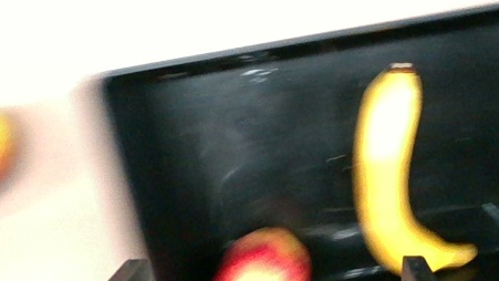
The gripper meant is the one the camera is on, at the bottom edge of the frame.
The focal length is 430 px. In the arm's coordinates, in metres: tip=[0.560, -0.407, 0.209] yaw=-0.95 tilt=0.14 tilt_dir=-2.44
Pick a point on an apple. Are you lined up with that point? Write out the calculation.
Apple: pixel (261, 280)
Where the gripper would land: (290, 122)
Gap right in the picture ≈ -0.025 m
Gap up in the picture ≈ -0.114 m
Picture right, in the arm's axes = (cos(yaw), sin(yaw)) = (cos(-0.95), sin(-0.95)) = (0.582, -0.813)
Picture up, in the arm's axes = (-sin(yaw), cos(yaw)) = (0.813, 0.582)
Move = gap right × picture right + gap up × picture up = -0.025 × (0.582, -0.813) + (-0.114) × (0.813, 0.582) = (-0.107, -0.046) m
Goal = tip + move = (0.560, -0.407) + (-0.107, -0.046) = (0.453, -0.453) m
Distance to move = √((-0.107)² + (-0.046)²) = 0.116 m
Lined up (within 0.02 m)? 0.116 ≥ 0.02, so no
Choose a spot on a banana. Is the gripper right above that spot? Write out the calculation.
Banana: pixel (392, 103)
Where the gripper would land: (290, 122)
Gap right in the picture ≈ 0.083 m
Gap up in the picture ≈ 0.021 m
Picture right, in the arm's axes = (cos(yaw), sin(yaw)) = (cos(-0.95), sin(-0.95)) = (0.582, -0.813)
Picture up, in the arm's axes = (-sin(yaw), cos(yaw)) = (0.813, 0.582)
Move = gap right × picture right + gap up × picture up = 0.083 × (0.582, -0.813) + 0.021 × (0.813, 0.582) = (0.065, -0.055) m
Goal = tip + move = (0.560, -0.407) + (0.065, -0.055) = (0.625, -0.462) m
Distance to move = √(0.065² + (-0.055)²) = 0.085 m
Lined up (within 0.02 m)? 0.085 ≥ 0.02, so no
